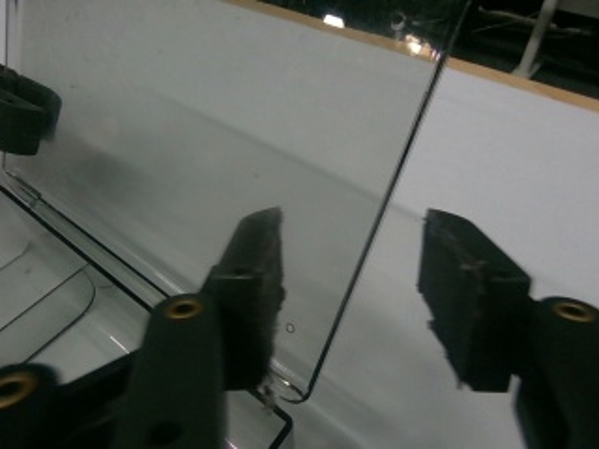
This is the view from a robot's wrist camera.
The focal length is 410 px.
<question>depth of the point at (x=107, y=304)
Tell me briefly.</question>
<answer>The estimated depth of the point at (x=107, y=304) from the camera is 20.0 centimetres.</answer>
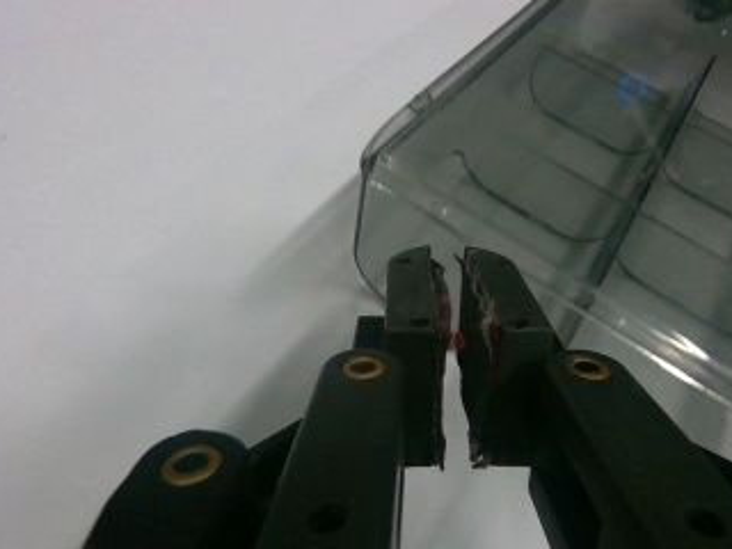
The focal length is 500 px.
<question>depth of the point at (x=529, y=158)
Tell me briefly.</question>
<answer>The estimated depth of the point at (x=529, y=158) from the camera is 18.7 centimetres.</answer>
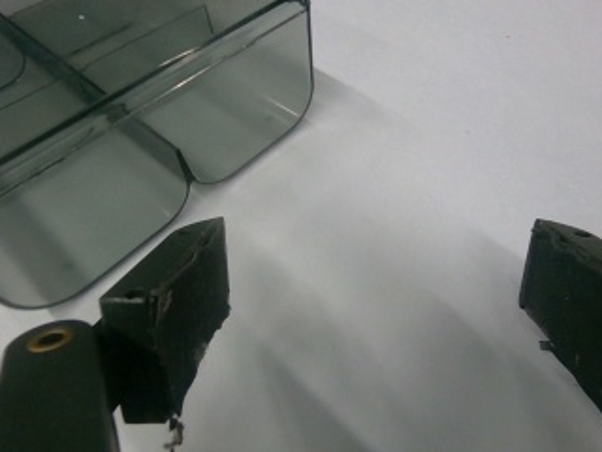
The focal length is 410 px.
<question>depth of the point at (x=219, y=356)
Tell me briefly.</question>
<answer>The estimated depth of the point at (x=219, y=356) from the camera is 11.8 centimetres.</answer>
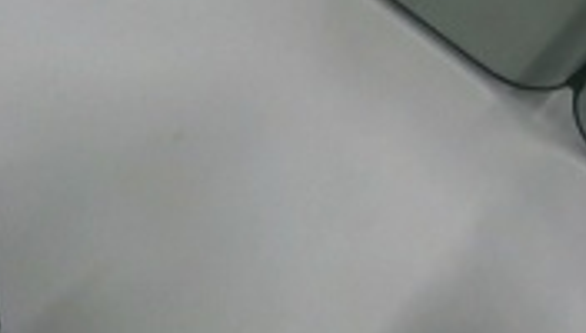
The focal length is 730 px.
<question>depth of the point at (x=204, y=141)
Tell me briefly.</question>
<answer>The estimated depth of the point at (x=204, y=141) from the camera is 13.2 centimetres.</answer>
